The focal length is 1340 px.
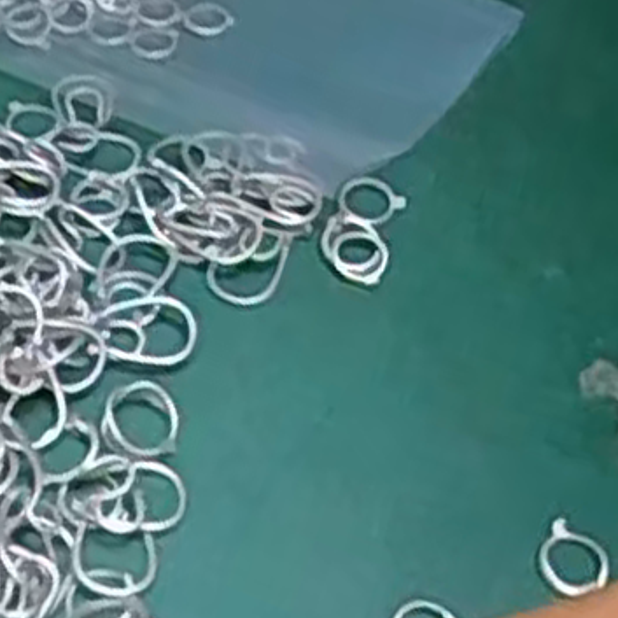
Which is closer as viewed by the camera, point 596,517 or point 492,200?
point 596,517

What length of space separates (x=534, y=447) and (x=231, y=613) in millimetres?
104

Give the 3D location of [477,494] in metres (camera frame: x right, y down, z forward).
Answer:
(0.047, 0.052, 0.387)

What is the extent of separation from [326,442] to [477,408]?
0.047 meters

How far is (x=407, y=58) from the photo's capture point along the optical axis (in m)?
0.506

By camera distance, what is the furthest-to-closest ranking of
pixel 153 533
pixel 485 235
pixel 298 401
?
1. pixel 485 235
2. pixel 298 401
3. pixel 153 533

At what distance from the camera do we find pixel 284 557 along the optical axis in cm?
36.9

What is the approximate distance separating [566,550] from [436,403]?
0.059 m

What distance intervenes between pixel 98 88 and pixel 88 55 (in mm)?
26

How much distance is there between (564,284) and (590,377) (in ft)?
0.134

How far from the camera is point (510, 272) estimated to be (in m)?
0.447

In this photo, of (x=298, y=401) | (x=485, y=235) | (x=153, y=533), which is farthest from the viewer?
(x=485, y=235)

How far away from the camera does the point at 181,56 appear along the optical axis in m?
0.501

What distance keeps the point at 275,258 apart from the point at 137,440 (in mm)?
81

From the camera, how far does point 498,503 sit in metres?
0.386

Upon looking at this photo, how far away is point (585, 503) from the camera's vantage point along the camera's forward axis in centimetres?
38.8

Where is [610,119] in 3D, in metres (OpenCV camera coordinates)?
(0.110, -0.070, 0.497)

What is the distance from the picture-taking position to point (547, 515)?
0.383 metres

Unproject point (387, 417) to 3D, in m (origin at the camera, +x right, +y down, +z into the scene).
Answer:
(0.023, 0.032, 0.403)

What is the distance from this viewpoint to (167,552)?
36.3 centimetres

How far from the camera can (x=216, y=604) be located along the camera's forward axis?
1.170 feet

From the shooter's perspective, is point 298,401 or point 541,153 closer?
point 298,401

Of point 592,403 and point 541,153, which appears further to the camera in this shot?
point 541,153
